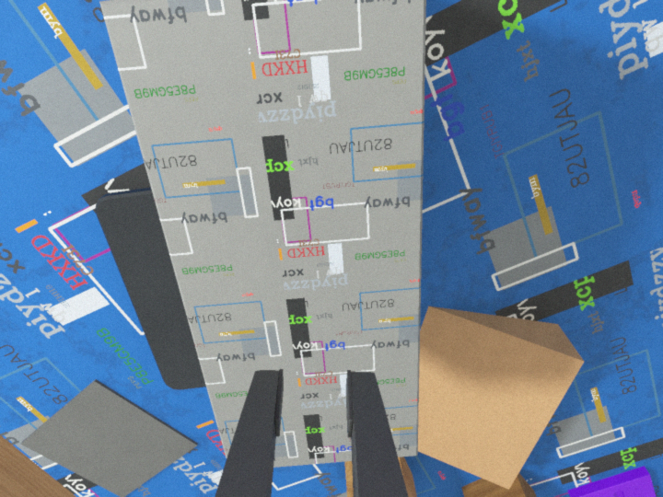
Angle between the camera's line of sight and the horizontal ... 61°
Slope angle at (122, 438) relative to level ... 0°
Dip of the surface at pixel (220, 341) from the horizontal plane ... 0°
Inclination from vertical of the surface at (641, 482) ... 88°
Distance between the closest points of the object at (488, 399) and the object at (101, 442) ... 15.3 cm
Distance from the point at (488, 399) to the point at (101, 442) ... 30.7 cm
